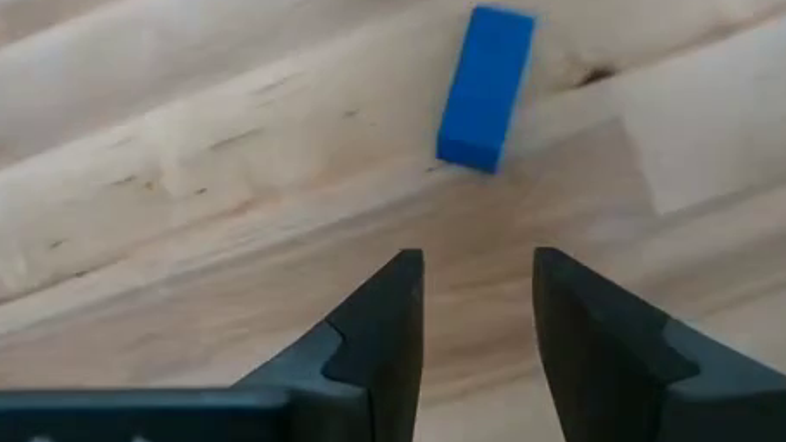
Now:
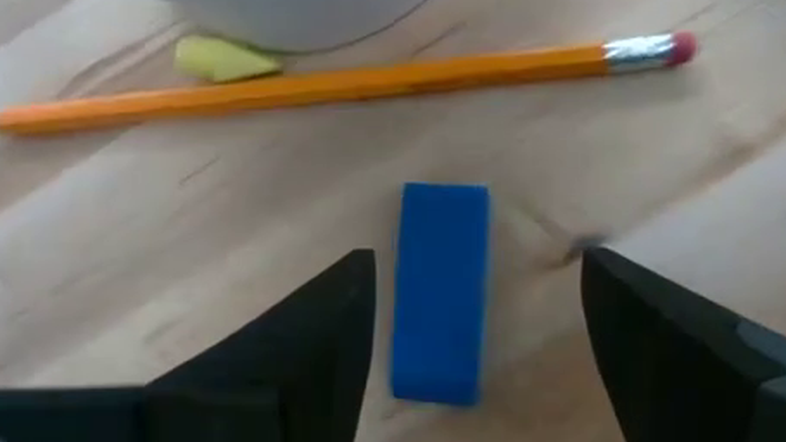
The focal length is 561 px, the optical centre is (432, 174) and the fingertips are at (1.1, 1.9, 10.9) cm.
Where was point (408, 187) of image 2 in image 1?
[477, 9]
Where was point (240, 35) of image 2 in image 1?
out of view
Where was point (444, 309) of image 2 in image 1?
[486, 97]
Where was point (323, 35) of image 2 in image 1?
out of view
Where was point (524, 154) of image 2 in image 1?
[566, 1]
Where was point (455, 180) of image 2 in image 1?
[512, 9]
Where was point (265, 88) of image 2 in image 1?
out of view
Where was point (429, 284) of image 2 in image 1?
[479, 76]
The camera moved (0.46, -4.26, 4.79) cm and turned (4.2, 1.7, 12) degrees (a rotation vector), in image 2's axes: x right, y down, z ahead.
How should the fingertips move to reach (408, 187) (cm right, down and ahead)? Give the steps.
Match in image 1: (477, 9)
Lens distortion: small
Corrected for the turn = (477, 9) rotated by (-4.2, -1.7, -12) degrees = (429, 49)
Parallax in y = 49 - 187 = -138 px
Pixels from centre = 49 - 174 = -125 px
Depth = (focal length * move down - pixels from centre * move ahead) / parallax = (561 * (-4.26) - (-125) * 4.79) / (-138) = (-2389.86 - (-598.75)) / (-138) = -1791.11 / (-138) = 13.0 cm
Right of the camera = (x - centre x) * depth / focal length = (408 - 432) * 13.0 / 561 = -0.6 cm
Down from the camera = (y - centre y) * depth / focal length = (187 - 174) * 13.0 / 561 = 0.3 cm
From the fingertips = (right, down, depth) - fingertips = (-0.6, 0.3, 13.0) - (1.1, 1.9, 10.9) = (-1.7, -1.6, 2.1) cm
Would the fingertips close on that exact spot? no
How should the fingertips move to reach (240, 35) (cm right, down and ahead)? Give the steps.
Match in image 1: out of view, so can't triangulate
Estimated depth ~ 13.5 cm
Right of the camera = (x - centre x) * depth / focal length = (240 - 432) * 13.5 / 561 = -4.6 cm
Down from the camera = (y - centre y) * depth / focal length = (35 - 174) * 13.5 / 561 = -3.3 cm
From the fingertips = (right, down, depth) - fingertips = (-4.6, -3.3, 13.5) - (1.1, 1.9, 10.9) = (-5.7, -5.2, 2.6) cm
Would the fingertips close on that exact spot? no
